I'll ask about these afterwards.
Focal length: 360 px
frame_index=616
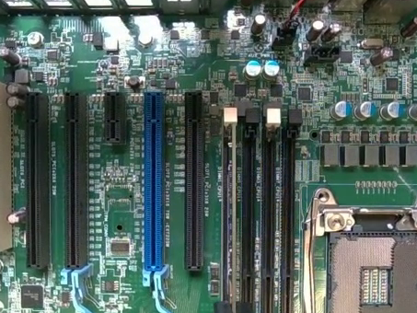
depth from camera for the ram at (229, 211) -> 18.9 cm
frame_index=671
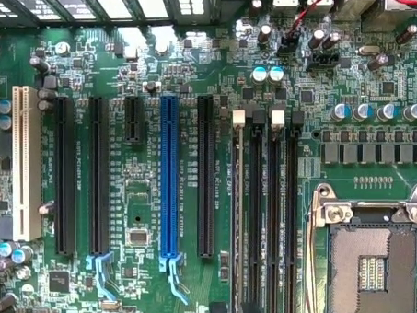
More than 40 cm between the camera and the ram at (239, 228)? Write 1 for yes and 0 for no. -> 0
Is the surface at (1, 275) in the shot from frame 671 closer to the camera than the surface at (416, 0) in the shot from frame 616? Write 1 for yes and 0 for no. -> 0
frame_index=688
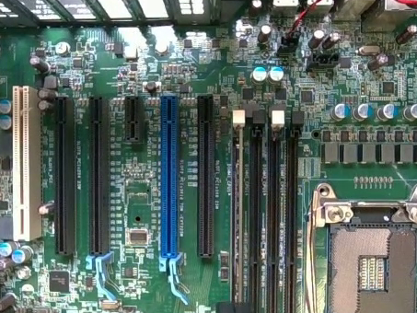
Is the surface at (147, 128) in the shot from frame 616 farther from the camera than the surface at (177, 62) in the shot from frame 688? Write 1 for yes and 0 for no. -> 0
